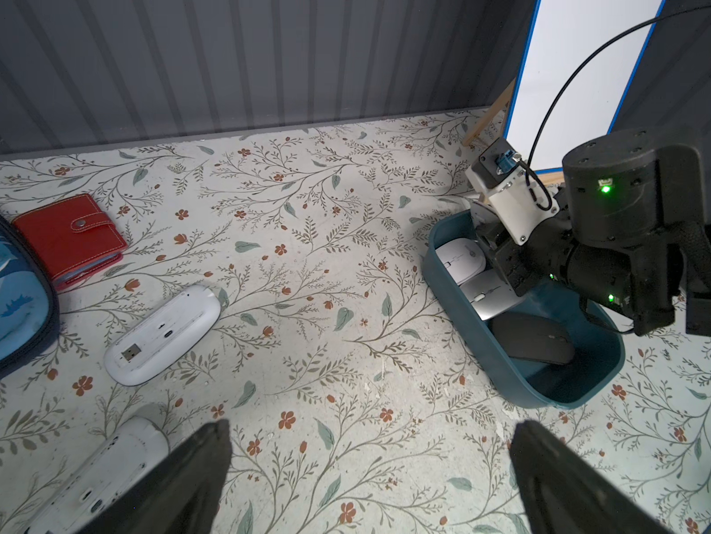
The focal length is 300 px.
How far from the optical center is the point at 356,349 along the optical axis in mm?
355

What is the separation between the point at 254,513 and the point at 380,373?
0.545 feet

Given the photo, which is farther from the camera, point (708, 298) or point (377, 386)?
point (377, 386)

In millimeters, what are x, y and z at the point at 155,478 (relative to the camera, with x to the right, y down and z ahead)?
(-47, 47, 73)

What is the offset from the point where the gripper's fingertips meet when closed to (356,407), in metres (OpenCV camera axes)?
(-0.002, 0.091, 0.227)

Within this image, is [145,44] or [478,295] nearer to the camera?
[478,295]

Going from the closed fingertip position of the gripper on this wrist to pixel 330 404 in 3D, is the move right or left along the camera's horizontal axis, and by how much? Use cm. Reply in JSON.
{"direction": "left", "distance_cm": 2.9}

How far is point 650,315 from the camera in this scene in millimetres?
222

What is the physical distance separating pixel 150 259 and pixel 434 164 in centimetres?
47.4

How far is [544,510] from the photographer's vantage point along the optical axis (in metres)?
0.08

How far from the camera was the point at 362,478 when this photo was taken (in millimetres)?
290

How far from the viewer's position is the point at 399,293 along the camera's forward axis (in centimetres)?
40.4

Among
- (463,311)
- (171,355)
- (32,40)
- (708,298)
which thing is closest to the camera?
(708,298)

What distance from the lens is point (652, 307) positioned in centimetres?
22.0

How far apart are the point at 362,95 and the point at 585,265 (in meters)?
0.50

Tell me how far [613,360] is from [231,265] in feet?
1.53

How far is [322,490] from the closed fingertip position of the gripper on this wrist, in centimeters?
23.8

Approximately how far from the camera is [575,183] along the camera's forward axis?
0.21 metres

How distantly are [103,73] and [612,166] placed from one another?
0.60 m

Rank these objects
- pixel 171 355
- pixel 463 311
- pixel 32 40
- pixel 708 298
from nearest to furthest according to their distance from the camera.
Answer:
pixel 708 298 → pixel 171 355 → pixel 463 311 → pixel 32 40

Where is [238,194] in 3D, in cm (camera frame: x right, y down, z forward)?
(-17.3, -10.1, 45.3)

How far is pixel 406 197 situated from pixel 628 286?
1.090ft

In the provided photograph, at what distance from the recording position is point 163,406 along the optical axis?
30.0cm

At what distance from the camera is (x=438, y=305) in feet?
1.33

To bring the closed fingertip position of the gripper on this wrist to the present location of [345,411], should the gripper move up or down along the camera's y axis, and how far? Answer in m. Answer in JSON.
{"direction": "down", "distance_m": 0.094}

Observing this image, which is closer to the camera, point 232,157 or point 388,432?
point 388,432

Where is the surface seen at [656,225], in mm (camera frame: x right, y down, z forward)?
(209, -27, 199)
